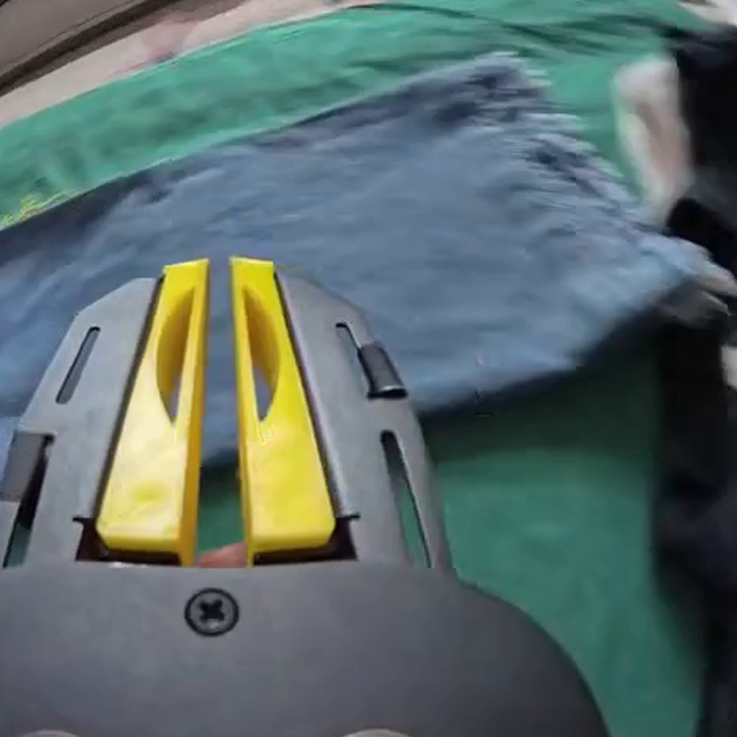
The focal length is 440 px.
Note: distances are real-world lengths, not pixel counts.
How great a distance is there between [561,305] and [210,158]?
44.1cm

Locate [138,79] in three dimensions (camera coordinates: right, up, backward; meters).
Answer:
(-0.410, 0.541, -0.633)

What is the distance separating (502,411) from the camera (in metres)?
0.361

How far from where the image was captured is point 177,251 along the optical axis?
1.492 ft

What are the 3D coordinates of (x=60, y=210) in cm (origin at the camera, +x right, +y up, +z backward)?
(-42.7, 21.4, -49.0)

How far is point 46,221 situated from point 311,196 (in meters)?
0.394

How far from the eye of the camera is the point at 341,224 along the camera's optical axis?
0.442m

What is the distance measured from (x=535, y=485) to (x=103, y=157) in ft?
2.452

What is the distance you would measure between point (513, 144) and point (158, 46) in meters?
0.847

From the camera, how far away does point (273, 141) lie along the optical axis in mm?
493

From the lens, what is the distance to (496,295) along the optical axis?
1.242ft

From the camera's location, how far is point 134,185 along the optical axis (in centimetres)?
49.2

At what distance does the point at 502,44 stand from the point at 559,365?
1.650 feet

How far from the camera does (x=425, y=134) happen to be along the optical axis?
458 millimetres

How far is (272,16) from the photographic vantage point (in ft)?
2.291

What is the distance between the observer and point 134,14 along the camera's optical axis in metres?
1.173

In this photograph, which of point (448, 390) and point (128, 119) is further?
point (128, 119)

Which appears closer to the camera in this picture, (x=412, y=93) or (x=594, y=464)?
(x=594, y=464)

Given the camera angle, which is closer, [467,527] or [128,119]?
[467,527]

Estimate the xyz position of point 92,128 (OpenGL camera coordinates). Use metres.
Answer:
(-0.479, 0.424, -0.603)

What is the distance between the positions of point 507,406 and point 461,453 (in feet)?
0.169
